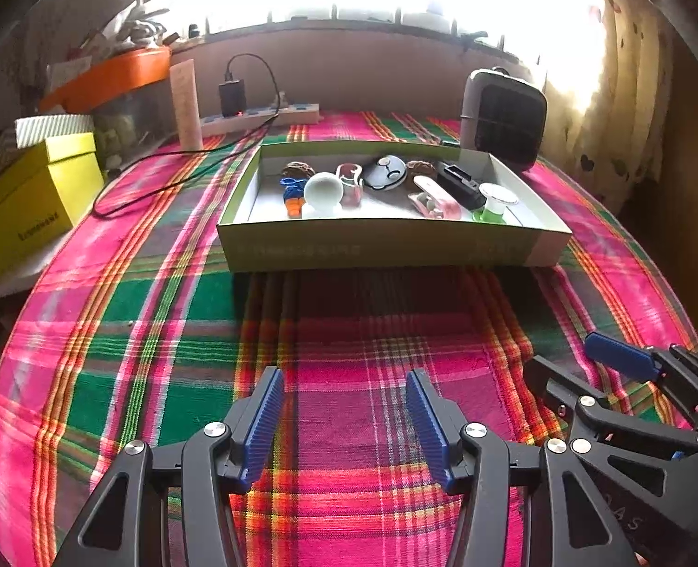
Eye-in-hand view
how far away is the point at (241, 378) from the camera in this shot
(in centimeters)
12.3
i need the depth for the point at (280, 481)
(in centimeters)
9.2
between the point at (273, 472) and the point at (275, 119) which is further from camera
point at (275, 119)
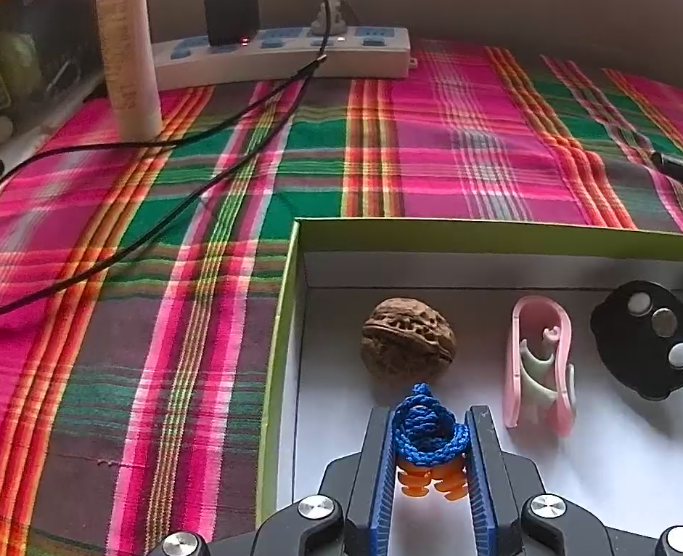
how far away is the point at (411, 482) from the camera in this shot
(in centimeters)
11.0
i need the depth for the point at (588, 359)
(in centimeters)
14.9
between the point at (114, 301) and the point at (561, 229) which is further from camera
point at (114, 301)
